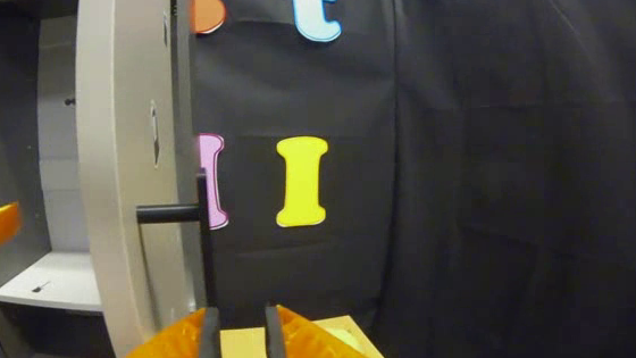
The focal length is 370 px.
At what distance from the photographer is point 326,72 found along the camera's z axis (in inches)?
39.45

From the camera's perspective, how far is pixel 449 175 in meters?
0.916

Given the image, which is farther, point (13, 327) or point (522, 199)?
point (522, 199)

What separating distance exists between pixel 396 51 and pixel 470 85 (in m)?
0.329

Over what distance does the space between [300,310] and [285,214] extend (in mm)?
366

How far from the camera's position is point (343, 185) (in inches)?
42.01

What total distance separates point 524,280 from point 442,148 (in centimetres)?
43.8

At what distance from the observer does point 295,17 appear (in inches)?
37.27

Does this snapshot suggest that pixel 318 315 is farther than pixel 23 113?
Yes

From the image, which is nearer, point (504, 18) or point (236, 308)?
point (504, 18)

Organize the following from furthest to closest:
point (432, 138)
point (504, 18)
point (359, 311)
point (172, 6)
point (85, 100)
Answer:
point (359, 311), point (432, 138), point (504, 18), point (172, 6), point (85, 100)

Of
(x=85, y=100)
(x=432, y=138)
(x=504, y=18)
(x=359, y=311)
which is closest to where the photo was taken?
(x=85, y=100)

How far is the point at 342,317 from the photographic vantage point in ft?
3.137

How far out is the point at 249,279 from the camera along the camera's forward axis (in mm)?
1018

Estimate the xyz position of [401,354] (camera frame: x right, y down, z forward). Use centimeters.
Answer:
(29.9, 63.9, 104.4)

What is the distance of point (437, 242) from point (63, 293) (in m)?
0.876

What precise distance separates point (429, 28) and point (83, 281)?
3.474 feet

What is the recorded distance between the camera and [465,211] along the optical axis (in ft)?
2.845

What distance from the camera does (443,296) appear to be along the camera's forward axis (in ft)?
3.009

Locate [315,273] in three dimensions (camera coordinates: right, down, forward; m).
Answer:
(0.001, 0.326, 1.082)

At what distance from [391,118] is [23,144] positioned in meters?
0.965

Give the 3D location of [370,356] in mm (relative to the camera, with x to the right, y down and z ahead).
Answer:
(137, 443, 720)

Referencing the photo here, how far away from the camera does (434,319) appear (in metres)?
0.939
